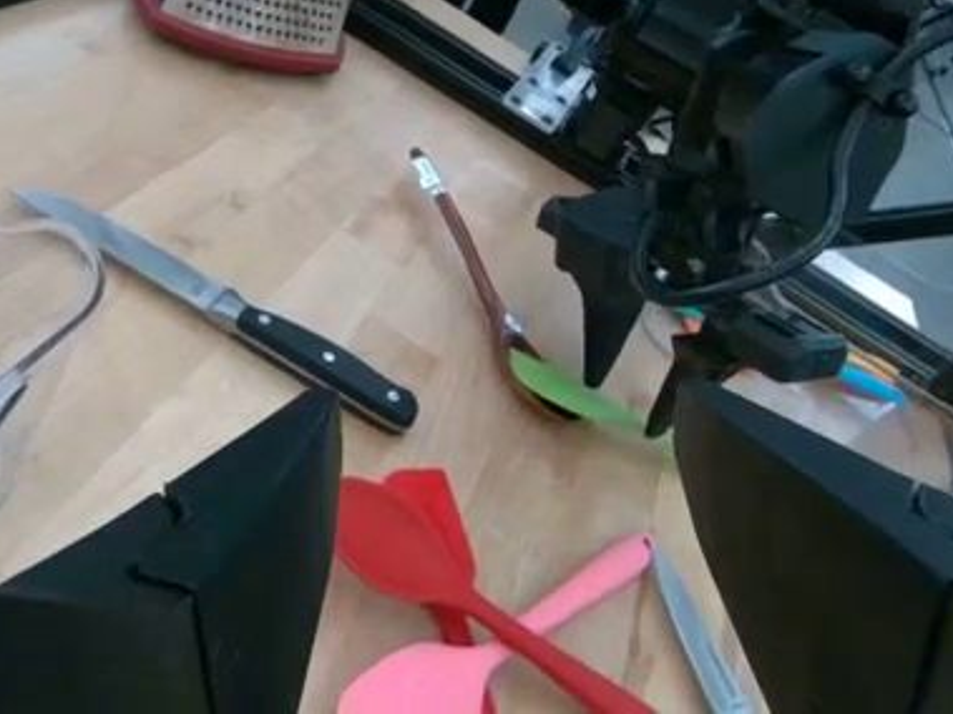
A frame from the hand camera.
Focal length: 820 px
the pink spatula located at column 428, row 677 distance along gripper axis: 135 mm
the black-handled serrated knife located at column 282, row 340 distance (gripper tips): 289 mm
the red spatula located at column 388, row 546 distance from fingertips: 230 mm
L/R offset to the pink spatula located at column 428, row 677: 10 mm left
